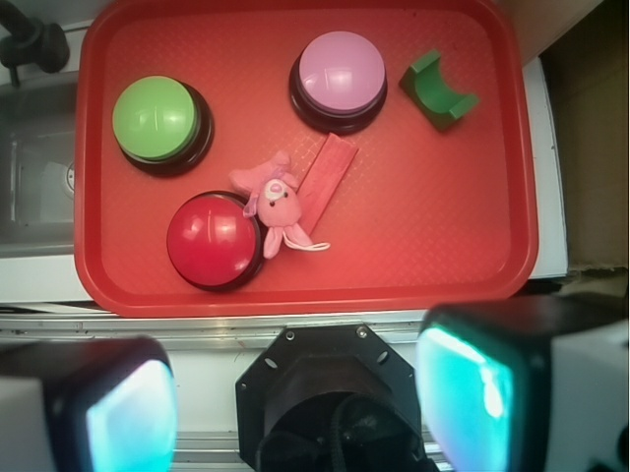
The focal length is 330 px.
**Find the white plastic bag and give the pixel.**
not found

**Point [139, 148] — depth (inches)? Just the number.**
10.1

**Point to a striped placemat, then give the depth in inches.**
no striped placemat in view

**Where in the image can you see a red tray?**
[434, 246]

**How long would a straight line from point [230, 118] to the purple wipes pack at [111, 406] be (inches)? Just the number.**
no purple wipes pack in view

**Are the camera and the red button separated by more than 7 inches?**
yep

